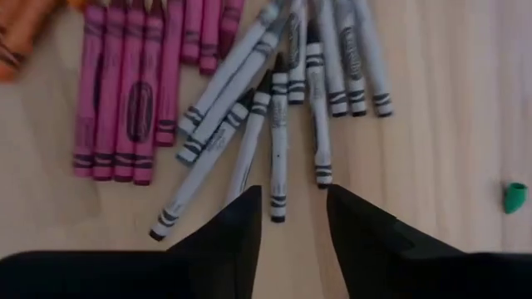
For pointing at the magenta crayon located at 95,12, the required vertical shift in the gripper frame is up.
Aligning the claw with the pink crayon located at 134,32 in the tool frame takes 7.3 cm left and 6.3 cm up.
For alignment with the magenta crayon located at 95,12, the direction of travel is left.
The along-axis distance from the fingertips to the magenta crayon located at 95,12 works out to 3.9 cm.
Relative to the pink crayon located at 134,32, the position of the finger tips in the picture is lower.
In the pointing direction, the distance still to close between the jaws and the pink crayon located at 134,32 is 4.1 cm.
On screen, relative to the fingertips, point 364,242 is lower.
